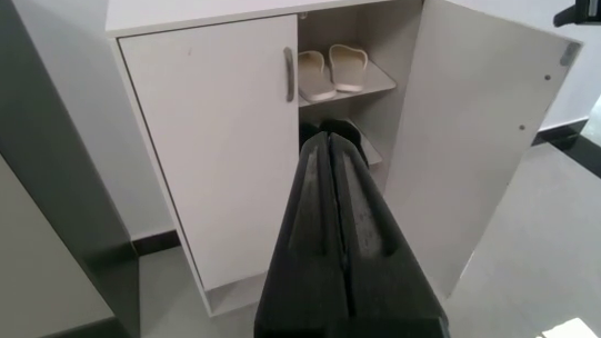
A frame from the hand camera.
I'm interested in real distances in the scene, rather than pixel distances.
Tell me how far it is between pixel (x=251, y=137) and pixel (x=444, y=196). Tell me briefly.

47.3 cm or so.

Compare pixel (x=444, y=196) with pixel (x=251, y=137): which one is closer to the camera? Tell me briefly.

Pixel (x=251, y=137) is nearer.

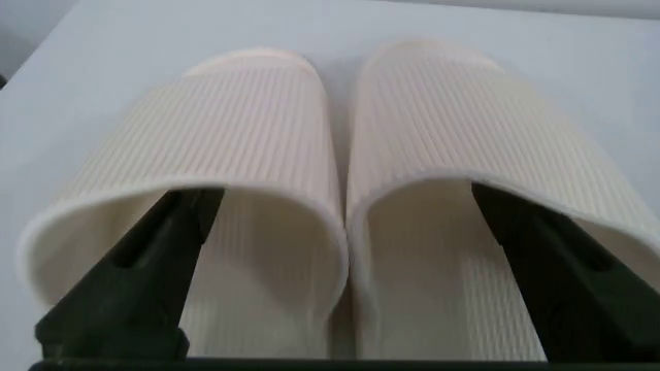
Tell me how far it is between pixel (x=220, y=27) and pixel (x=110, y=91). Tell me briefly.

11.0 cm or so.

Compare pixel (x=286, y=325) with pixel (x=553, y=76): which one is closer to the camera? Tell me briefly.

Pixel (x=286, y=325) is nearer.

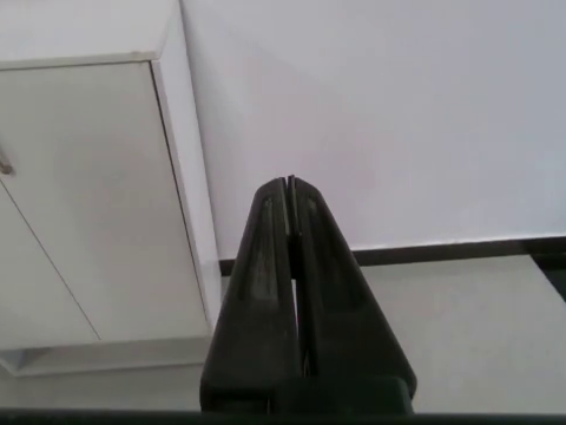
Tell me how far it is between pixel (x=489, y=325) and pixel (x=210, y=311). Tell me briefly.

80.0 cm or so.

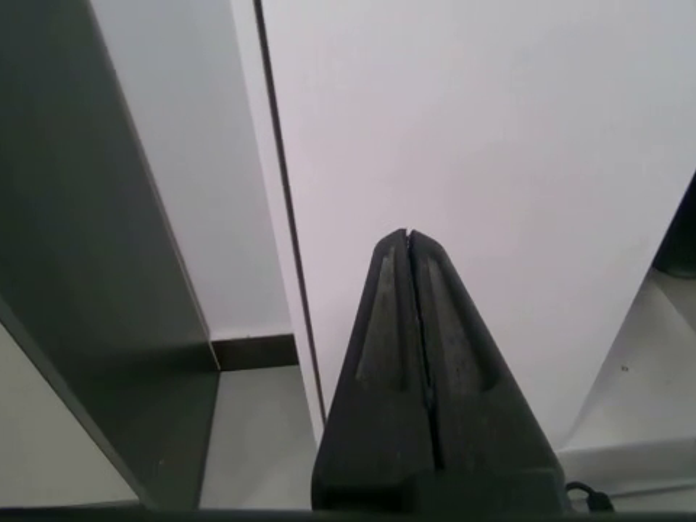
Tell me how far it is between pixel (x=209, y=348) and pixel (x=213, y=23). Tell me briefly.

49.2 cm or so.

